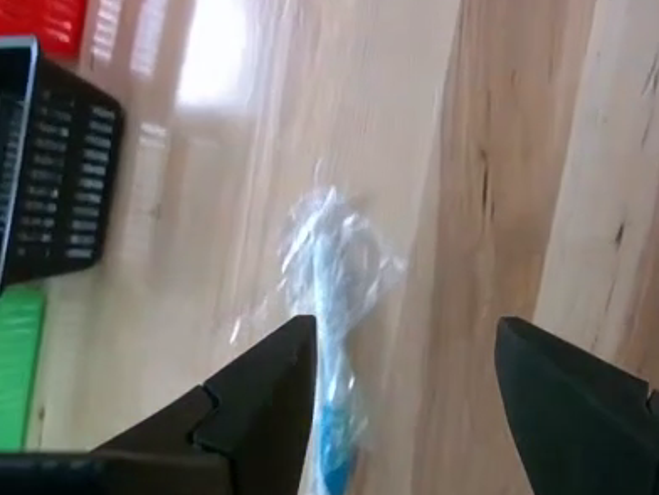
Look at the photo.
(1) For this photo, is the surface at 286,83 or the surface at 498,100 closer to the camera?
Solution: The surface at 498,100
(2) Is the surface at 338,66 or the surface at 187,24 the nearer one?
Solution: The surface at 338,66
(3) Looking at this photo, is the surface at 298,329 farther from the camera than the surface at 121,9? (yes/no)
Solution: No
(4) Depth reading at the surface at 515,194?
Solution: 16.7 cm
(5) Based on this photo, what's the distance between the surface at 187,24 and the surface at 515,194?
Solution: 17.8 cm
(6) Q: distance between the surface at 286,83 and the surface at 298,329?
Solution: 14.9 cm
(7) How far is the surface at 498,100 to the surface at 338,66?
Solution: 6.6 cm
